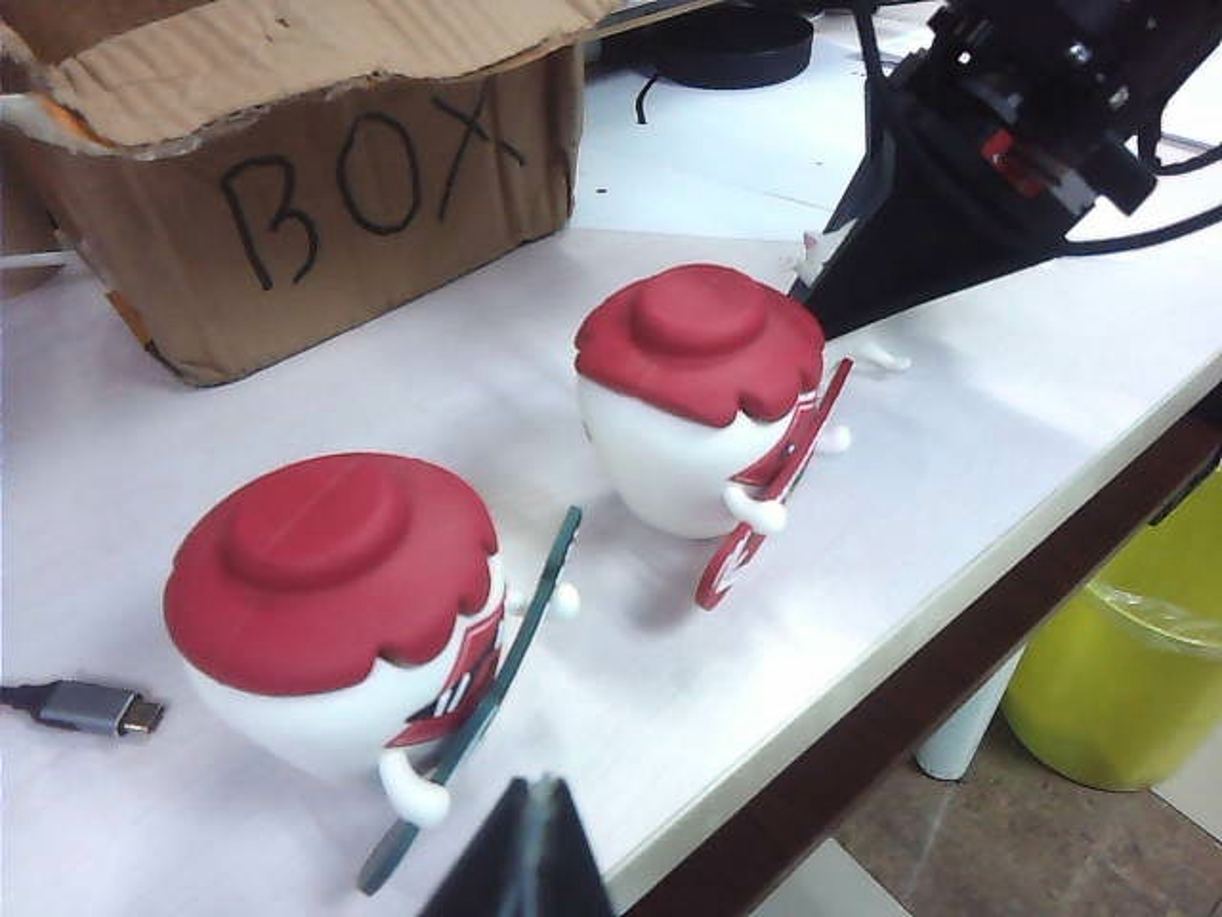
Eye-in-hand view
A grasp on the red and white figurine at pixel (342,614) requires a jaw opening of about 67mm.
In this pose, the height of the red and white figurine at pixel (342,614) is 75mm.
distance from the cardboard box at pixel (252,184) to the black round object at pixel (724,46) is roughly 330mm
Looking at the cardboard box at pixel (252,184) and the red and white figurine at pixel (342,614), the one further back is the cardboard box.
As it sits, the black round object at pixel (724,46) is 21mm tall.
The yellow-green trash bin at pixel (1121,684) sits 821mm from the camera.
